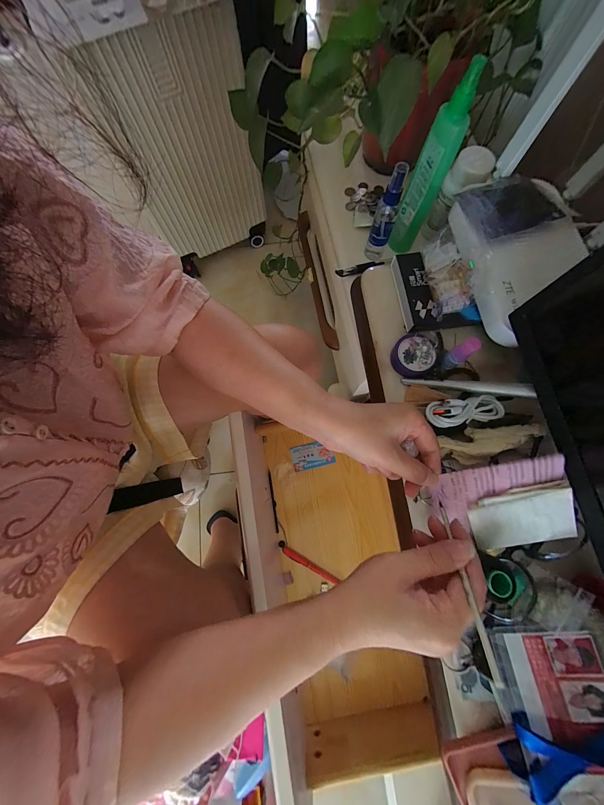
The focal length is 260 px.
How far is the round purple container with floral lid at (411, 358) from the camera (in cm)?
31.6
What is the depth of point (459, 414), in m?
0.26
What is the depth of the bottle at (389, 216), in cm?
38.6
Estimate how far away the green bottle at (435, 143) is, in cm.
35.3
